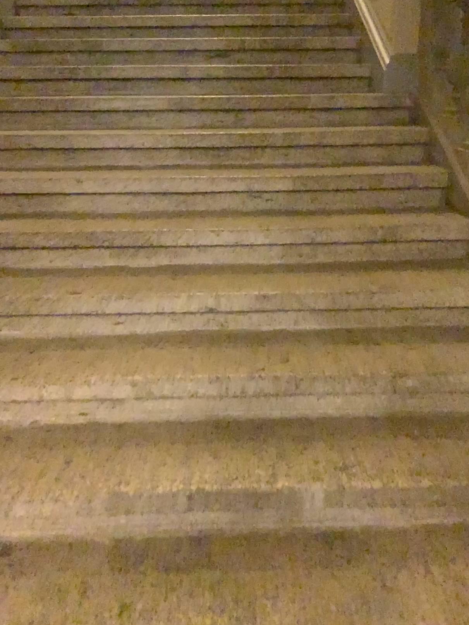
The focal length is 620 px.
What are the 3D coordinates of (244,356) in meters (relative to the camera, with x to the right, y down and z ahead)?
(0.03, 0.14, 1.96)

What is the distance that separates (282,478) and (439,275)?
100 centimetres

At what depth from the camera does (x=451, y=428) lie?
183 cm

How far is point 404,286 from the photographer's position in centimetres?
215

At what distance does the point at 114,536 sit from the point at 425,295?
1267 mm

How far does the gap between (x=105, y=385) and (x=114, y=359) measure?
0.13m

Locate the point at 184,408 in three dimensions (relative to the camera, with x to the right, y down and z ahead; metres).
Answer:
(-0.15, 0.29, 1.85)

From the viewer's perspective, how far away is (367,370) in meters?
1.88

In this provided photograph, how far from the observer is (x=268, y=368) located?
74.7 inches

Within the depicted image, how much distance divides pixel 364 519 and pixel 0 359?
3.97ft

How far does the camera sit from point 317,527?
1.60 meters

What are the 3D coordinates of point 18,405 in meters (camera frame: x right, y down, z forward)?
(-0.64, 0.28, 1.84)

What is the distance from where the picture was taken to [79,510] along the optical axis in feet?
5.17

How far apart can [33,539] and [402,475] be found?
0.98 meters

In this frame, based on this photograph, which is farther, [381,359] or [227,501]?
[381,359]

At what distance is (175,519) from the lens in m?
1.59

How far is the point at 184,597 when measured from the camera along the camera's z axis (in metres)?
1.43

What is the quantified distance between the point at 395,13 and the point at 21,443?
2.74 meters

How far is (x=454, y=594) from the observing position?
56.1 inches
